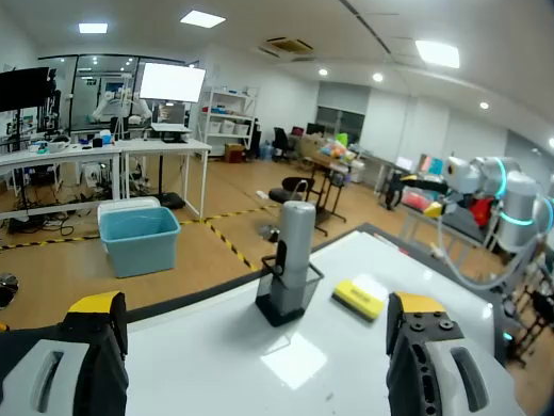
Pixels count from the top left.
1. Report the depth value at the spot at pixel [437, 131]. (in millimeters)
~3688 millimeters
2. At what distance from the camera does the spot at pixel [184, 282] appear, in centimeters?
~135.9 centimeters
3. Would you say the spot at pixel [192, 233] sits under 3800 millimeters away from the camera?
yep
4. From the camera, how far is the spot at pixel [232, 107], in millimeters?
~4670 millimeters
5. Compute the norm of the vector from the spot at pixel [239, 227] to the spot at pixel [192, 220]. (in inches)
~18.7 inches
